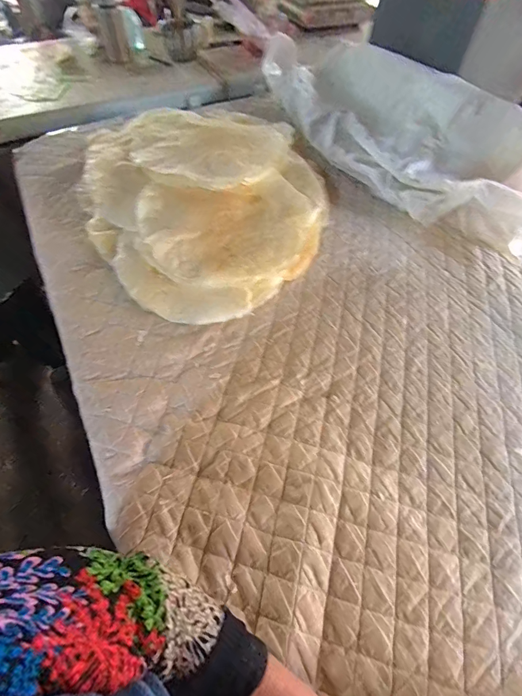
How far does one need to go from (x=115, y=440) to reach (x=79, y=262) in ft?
1.391

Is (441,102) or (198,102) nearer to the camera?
(441,102)

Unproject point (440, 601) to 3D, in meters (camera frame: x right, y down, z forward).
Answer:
(0.230, 0.326, 0.446)

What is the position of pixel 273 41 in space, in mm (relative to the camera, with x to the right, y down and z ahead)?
(38, -939, 1068)

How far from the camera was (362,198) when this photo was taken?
909 mm

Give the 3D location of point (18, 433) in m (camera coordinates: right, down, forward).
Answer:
(-0.919, 0.325, 1.316)

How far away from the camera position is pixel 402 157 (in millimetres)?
861

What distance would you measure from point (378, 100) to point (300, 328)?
82.4 cm

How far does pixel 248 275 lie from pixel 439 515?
520mm

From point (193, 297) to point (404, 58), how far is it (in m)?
0.972

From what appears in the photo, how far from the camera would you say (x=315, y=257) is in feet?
2.583

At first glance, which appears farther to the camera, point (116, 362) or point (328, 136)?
point (328, 136)

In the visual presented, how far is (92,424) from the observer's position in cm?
55.7

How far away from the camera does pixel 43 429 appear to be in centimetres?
131.7

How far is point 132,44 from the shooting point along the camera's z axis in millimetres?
1301

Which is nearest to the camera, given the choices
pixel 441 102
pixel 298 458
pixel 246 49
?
pixel 298 458

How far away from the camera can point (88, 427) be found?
55.5cm

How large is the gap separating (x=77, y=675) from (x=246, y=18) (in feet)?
5.989

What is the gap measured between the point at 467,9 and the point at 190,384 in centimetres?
107.1

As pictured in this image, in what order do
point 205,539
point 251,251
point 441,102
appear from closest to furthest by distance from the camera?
point 205,539 < point 251,251 < point 441,102

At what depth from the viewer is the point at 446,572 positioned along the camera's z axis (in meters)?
0.467

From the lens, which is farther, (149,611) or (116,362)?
(116,362)

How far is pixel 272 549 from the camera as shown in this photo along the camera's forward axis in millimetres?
477
